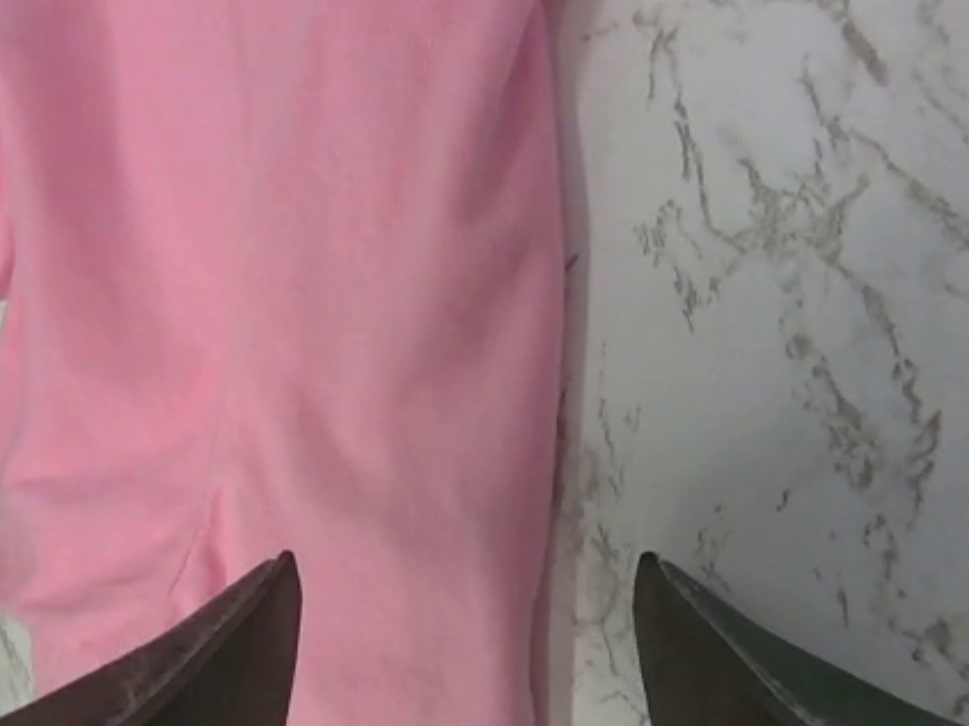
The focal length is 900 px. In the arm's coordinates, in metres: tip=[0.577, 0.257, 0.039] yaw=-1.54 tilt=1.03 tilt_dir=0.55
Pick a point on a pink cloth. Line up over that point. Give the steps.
Pink cloth: pixel (250, 195)
Going straight down, the gripper lands at: (530, 568)
Gap right in the picture ≈ -0.070 m
Gap up in the picture ≈ 0.077 m
Picture right, in the arm's axes = (cos(yaw), sin(yaw)) = (cos(-1.54), sin(-1.54)) = (0.031, -1.000)
Picture up, in the arm's axes = (-sin(yaw), cos(yaw)) = (1.000, 0.031)
Move = gap right × picture right + gap up × picture up = -0.070 × (0.031, -1.000) + 0.077 × (1.000, 0.031) = (0.075, 0.072) m
Target = tip + move = (0.577, 0.257) + (0.075, 0.072) = (0.652, 0.329) m
Length of the move = √(0.075² + 0.072²) = 0.104 m
Already lined up (within 0.02 m)? 0.104 ≥ 0.02, so no
